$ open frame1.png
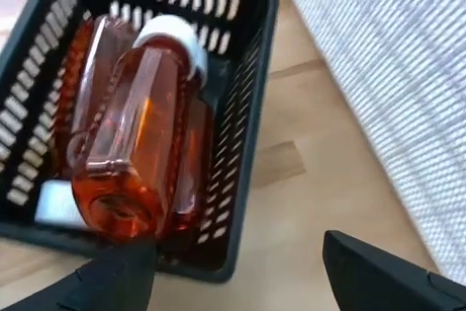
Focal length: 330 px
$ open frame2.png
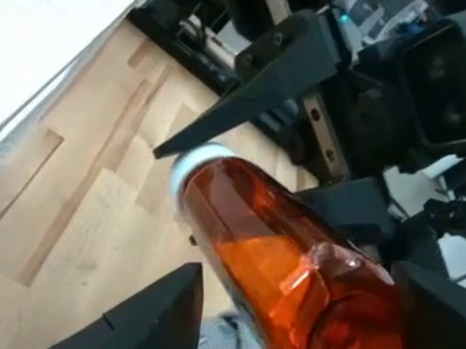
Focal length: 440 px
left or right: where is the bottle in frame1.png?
left
